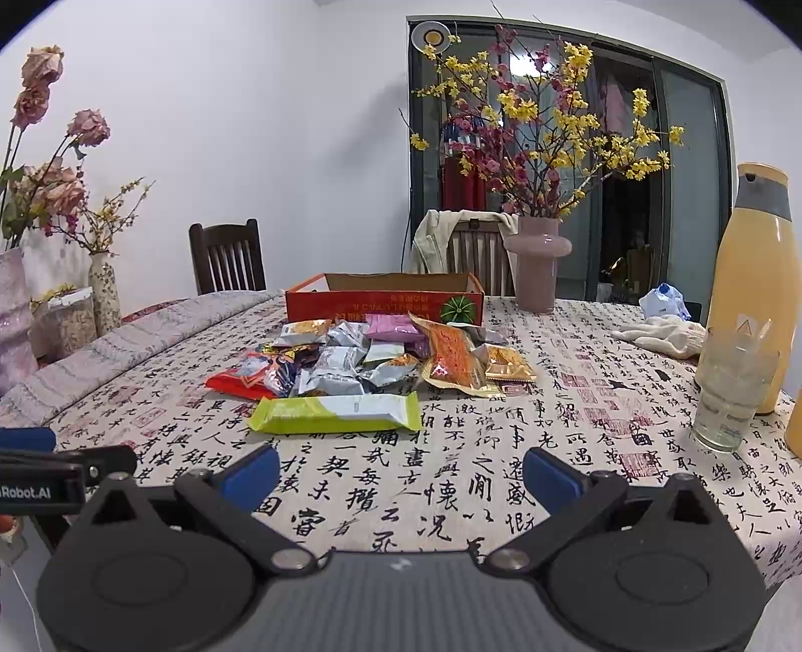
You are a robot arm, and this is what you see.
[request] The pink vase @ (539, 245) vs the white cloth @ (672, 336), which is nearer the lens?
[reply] white cloth
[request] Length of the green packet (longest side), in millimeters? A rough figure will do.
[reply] 157
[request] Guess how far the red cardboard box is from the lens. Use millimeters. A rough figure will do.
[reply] 580
